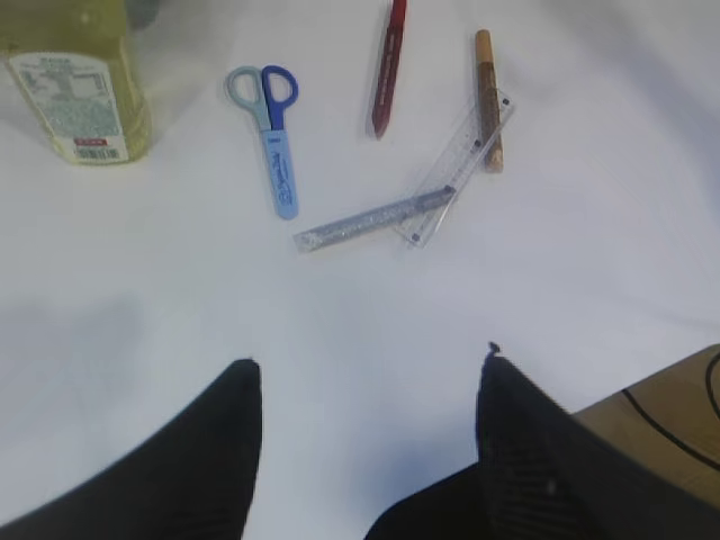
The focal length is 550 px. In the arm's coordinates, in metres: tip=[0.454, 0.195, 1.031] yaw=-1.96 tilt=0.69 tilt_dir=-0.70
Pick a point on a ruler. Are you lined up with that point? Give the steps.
Ruler: at (416, 216)
Where the gripper would land, going straight down: (266, 407)
Offset right in the image ≈ 0.107 m
Offset up in the image ≈ 0.143 m
Image right, in the arm's axes = (cos(yaw), sin(yaw)) = (cos(-1.96), sin(-1.96)) = (-0.379, -0.925)
Image up, in the arm's axes = (-sin(yaw), cos(yaw)) = (0.925, -0.379)
Move = offset right × image right + offset up × image up = 0.107 × (-0.379, -0.925) + 0.143 × (0.925, -0.379) = (0.092, -0.153) m
New position = tip + move = (0.454, 0.195) + (0.092, -0.153) = (0.546, 0.042) m
Length of the move = √(0.092² + (-0.153)²) = 0.179 m
Lined up (within 0.02 m)? 0.179 ≥ 0.02, so no
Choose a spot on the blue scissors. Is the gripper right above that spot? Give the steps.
Blue scissors: at (268, 111)
Where the gripper would land, going straight down: (266, 407)
Offset right in the image ≈ -0.012 m
Offset up in the image ≈ 0.216 m
Image right, in the arm's axes = (cos(yaw), sin(yaw)) = (cos(-1.96), sin(-1.96)) = (-0.379, -0.925)
Image up, in the arm's axes = (-sin(yaw), cos(yaw)) = (0.925, -0.379)
Move = offset right × image right + offset up × image up = -0.012 × (-0.379, -0.925) + 0.216 × (0.925, -0.379) = (0.204, -0.071) m
New position = tip + move = (0.454, 0.195) + (0.204, -0.071) = (0.658, 0.124) m
Length of the move = √(0.204² + (-0.071)²) = 0.216 m
Lined up (within 0.02 m)? 0.216 ≥ 0.02, so no
